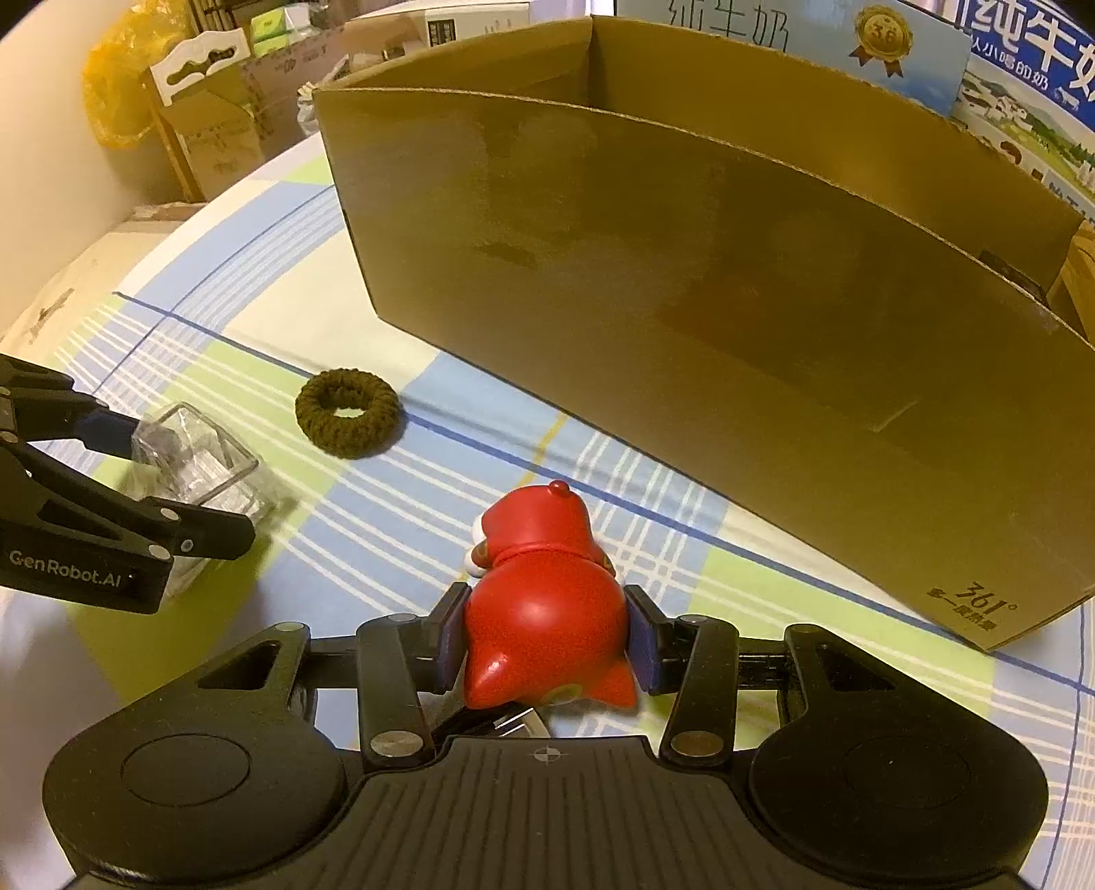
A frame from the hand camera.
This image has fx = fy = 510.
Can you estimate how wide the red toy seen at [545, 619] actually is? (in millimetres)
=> Approximately 36 mm.
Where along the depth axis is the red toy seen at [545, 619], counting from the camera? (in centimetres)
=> Approximately 10.9 cm.
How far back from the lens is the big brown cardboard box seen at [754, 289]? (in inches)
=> Approximately 4.4 in.
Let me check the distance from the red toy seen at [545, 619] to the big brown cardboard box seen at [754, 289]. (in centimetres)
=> Approximately 9.3 cm.
